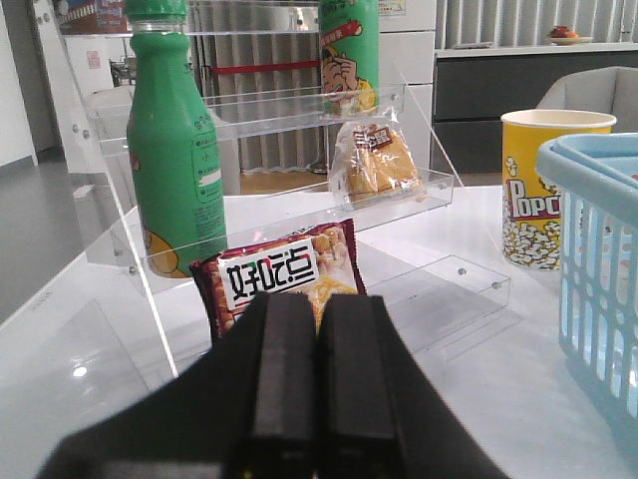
Based on this photo, what's the distance between the surface at (171,246) and the surface at (284,16)?

Best guess: 344 millimetres.

Where in the image do you see the maroon-edged cracker pack, and how far from the camera (in millimeters)?

(284,273), 374 millimetres

Say how far the green bottle at (173,150) is from the surface at (198,238).

Roughly 70 millimetres.

quick check: the surface at (455,224) or the surface at (534,267) closer to cam?

The surface at (534,267) is the nearer one.

